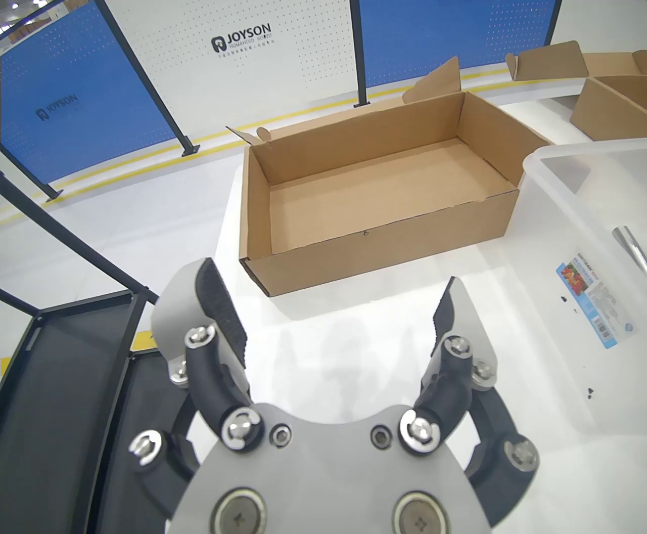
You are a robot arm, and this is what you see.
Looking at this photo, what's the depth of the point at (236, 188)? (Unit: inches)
Looks like 15.4 inches.

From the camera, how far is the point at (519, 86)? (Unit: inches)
Depth: 59.1 inches.

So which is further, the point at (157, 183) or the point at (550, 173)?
Farther: the point at (157, 183)

